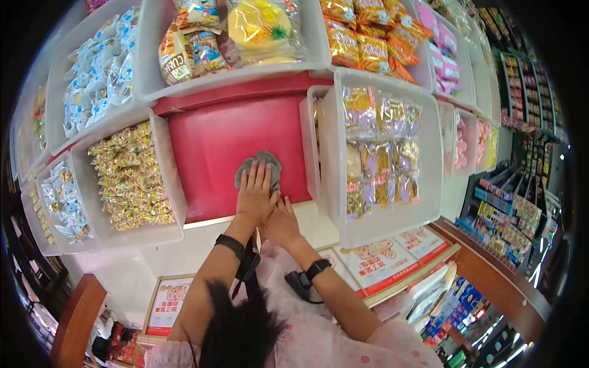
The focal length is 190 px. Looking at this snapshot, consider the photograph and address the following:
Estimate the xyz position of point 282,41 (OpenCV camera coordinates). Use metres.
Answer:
(-0.008, -0.240, 0.220)

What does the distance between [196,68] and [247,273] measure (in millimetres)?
416

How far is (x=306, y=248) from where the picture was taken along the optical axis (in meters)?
0.416

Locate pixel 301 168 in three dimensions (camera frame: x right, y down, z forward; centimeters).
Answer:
(3.9, -7.6, 51.3)

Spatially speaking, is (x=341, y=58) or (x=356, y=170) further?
(x=356, y=170)

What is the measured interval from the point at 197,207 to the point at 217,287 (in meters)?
0.384

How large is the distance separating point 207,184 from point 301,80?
355 mm

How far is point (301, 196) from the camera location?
54.4 centimetres

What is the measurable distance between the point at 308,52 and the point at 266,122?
0.756ft

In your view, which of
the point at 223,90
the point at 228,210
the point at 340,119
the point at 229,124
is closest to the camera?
the point at 340,119

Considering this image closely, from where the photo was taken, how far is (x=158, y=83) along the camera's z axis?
0.228 metres

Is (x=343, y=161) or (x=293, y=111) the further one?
(x=293, y=111)

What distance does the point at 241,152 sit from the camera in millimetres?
472

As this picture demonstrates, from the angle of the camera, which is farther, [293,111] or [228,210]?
[228,210]

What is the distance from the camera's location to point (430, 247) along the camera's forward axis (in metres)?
1.201

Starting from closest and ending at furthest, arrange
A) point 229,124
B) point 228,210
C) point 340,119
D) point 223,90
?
point 340,119 < point 223,90 < point 229,124 < point 228,210

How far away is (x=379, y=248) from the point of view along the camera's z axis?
4.463 ft

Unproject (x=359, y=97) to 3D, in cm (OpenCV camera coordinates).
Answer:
(12.7, -17.2, 28.2)

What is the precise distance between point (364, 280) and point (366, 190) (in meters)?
1.022

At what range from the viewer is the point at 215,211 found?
511mm

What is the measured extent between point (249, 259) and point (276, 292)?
9.3 cm

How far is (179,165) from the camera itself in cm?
44.7

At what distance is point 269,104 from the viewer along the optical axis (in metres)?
0.439
